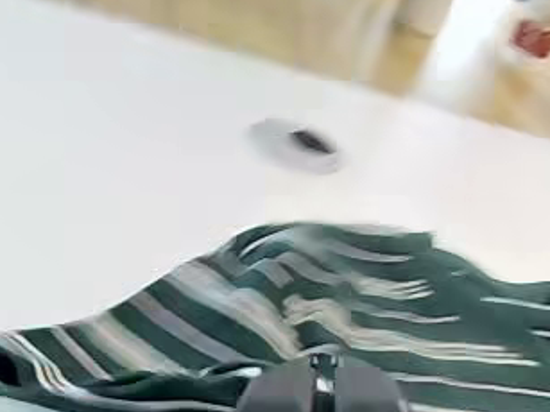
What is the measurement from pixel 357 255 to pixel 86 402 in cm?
13.6

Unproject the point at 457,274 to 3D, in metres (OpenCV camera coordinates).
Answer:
(0.081, 0.030, 0.234)

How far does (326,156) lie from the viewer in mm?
327

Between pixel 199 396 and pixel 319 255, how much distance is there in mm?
108

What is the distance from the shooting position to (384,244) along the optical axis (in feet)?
0.78

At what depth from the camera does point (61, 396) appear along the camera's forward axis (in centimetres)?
11.8

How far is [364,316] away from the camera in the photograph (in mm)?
194

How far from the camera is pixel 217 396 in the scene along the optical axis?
4.49 inches

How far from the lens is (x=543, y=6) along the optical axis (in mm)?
696

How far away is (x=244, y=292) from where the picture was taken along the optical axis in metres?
0.17

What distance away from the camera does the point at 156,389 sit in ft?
0.38

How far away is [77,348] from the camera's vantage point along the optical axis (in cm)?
13.7

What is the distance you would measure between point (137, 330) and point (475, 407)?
0.356ft

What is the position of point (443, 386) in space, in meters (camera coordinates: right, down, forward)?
(0.055, 0.058, 0.165)

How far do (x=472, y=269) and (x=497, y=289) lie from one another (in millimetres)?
15

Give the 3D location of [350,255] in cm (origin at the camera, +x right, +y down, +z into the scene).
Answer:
(3.1, 2.0, 22.5)
